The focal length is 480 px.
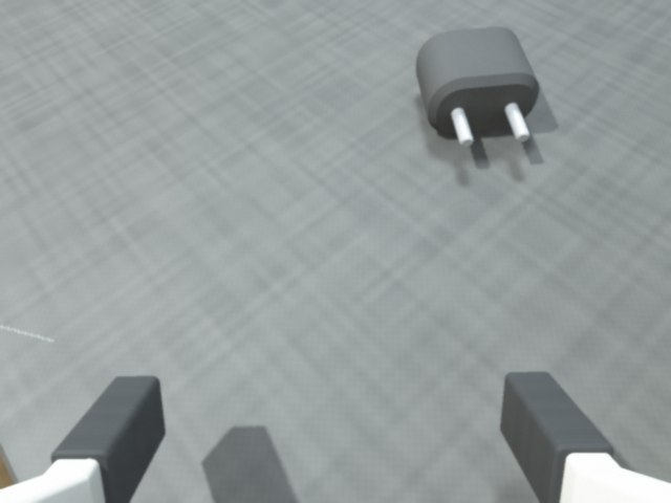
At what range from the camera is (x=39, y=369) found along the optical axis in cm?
13.9

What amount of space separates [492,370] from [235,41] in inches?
7.14

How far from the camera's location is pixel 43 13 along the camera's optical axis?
0.798ft

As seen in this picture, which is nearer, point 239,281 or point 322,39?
point 239,281

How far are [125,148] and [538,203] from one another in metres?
0.155

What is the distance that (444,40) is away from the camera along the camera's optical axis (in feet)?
0.567

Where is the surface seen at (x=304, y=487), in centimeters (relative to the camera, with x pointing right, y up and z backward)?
(-0.8, -5.8, -11.8)

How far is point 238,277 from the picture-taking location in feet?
0.499

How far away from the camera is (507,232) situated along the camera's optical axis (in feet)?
0.512

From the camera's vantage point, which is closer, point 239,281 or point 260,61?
point 239,281

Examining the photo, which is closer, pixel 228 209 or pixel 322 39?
pixel 228 209

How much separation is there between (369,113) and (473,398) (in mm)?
115

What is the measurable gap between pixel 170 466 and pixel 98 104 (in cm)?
15.3

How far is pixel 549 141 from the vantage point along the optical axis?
0.580ft

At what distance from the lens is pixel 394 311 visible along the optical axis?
5.62 inches

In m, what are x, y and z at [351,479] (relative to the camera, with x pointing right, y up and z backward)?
(0.004, -0.057, -0.119)

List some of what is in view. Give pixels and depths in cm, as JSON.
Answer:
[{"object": "plug", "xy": [476, 82], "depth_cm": 16.1}]

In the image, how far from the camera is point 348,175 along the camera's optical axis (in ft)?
0.567
